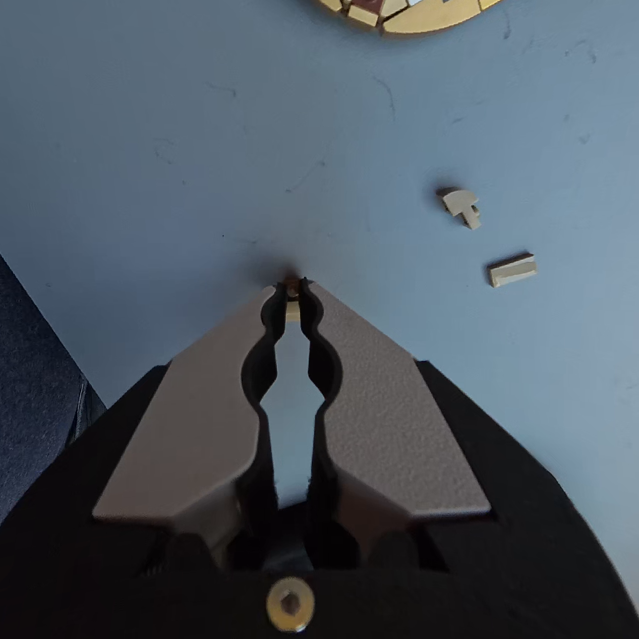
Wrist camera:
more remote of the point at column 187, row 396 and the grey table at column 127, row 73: the grey table at column 127, row 73
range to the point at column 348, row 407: 3.3 inches
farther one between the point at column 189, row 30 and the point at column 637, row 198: the point at column 637, row 198
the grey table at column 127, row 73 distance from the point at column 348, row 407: 5.0 inches
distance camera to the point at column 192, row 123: 5.3 inches
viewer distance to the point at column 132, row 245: 5.9 inches
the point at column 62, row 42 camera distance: 4.9 inches
